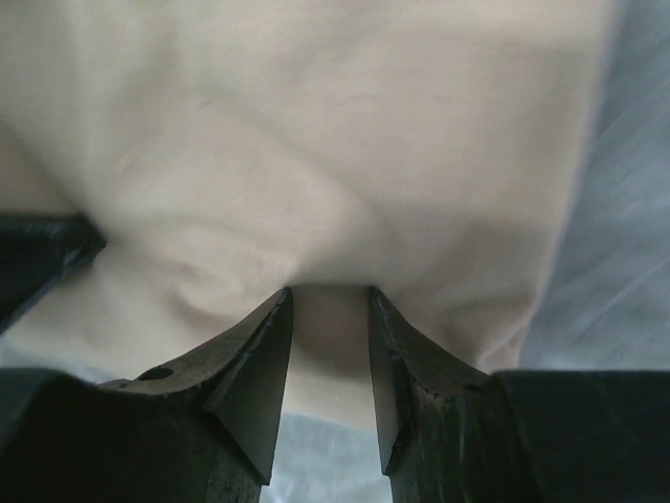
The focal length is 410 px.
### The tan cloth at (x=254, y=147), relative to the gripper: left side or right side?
left

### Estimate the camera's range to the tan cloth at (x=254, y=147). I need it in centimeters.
13.4

